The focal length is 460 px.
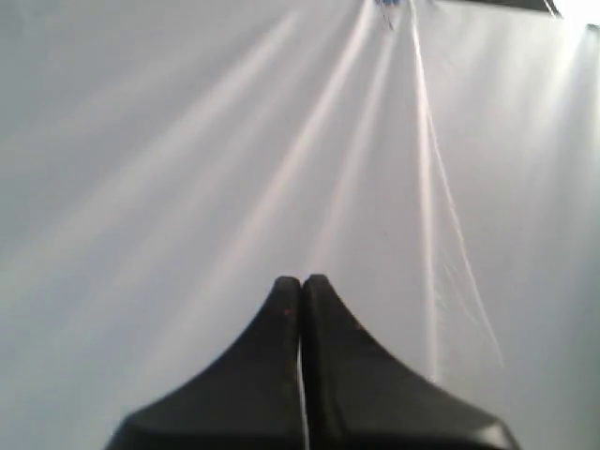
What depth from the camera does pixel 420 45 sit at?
0.804 metres

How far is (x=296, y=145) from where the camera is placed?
70.8cm

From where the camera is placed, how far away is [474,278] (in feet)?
2.577

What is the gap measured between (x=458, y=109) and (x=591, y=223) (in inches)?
13.36

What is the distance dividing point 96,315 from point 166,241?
4.99 inches

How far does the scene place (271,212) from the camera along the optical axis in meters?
0.686

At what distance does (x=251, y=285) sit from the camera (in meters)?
0.663

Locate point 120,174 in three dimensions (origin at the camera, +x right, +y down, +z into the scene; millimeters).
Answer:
(-239, -39, 625)

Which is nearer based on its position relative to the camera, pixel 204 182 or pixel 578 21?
pixel 204 182

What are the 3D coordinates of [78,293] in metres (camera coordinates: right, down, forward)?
(-0.281, 0.115, 0.596)

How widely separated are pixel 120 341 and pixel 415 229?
0.468 metres

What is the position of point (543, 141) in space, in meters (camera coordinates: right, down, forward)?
(0.453, -0.116, 0.861)

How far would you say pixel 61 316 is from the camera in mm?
588

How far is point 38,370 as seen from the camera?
1.894 feet

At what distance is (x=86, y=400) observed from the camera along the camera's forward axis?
590 millimetres

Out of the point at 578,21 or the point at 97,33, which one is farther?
the point at 578,21

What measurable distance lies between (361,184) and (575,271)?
1.468 ft

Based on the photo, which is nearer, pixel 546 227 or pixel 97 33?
pixel 97 33

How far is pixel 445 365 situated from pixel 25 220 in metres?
0.650

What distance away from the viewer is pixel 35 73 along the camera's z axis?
60.9cm

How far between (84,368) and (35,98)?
1.157 feet
